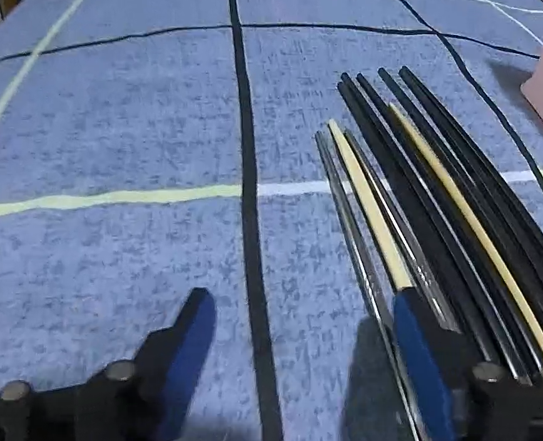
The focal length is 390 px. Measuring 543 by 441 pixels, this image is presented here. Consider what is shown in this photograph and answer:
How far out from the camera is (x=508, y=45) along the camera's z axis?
0.948 feet

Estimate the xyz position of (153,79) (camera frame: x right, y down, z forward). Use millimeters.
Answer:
(-73, -84, 217)

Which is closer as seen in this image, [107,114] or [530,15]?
[107,114]

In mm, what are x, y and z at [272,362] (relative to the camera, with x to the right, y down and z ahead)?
(0, 48, 123)

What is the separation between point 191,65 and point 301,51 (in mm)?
75

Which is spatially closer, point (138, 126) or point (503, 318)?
point (503, 318)

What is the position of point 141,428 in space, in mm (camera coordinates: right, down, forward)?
(-27, 43, 67)

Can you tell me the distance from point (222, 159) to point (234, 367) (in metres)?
0.10

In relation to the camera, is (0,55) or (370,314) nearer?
(370,314)

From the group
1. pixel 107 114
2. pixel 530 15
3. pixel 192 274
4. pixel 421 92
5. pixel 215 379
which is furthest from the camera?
pixel 530 15

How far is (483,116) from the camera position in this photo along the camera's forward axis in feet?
0.69

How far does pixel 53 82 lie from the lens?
215mm

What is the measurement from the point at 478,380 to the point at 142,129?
0.18 meters

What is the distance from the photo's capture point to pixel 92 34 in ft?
0.84

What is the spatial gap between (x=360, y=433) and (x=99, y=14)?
0.36m

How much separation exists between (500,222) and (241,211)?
0.12 meters

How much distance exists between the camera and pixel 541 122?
0.21 metres

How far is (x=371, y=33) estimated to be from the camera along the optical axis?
26.6 cm

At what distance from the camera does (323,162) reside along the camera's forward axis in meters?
0.18

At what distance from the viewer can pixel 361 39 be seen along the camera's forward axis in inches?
10.17

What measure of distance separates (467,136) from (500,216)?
5.8 centimetres

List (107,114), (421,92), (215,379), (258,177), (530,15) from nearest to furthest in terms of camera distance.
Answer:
(215,379)
(258,177)
(107,114)
(421,92)
(530,15)

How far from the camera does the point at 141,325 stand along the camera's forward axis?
0.13 metres
